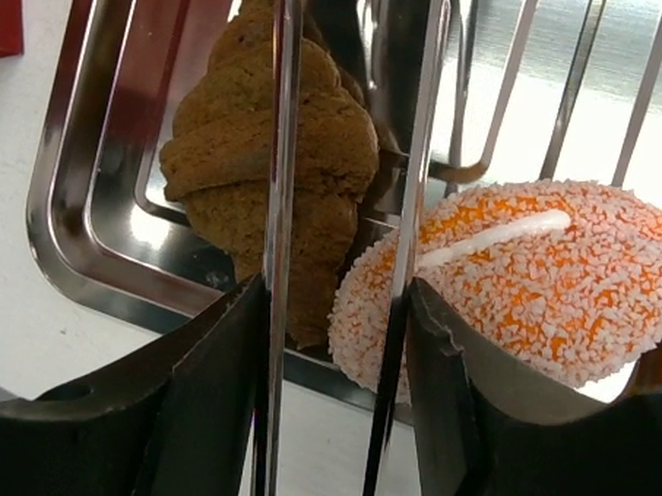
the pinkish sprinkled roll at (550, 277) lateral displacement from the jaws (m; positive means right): 0.055
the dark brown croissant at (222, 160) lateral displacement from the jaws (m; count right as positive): -0.034
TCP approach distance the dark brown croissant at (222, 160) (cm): 3.8
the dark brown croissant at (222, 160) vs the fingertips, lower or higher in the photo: higher
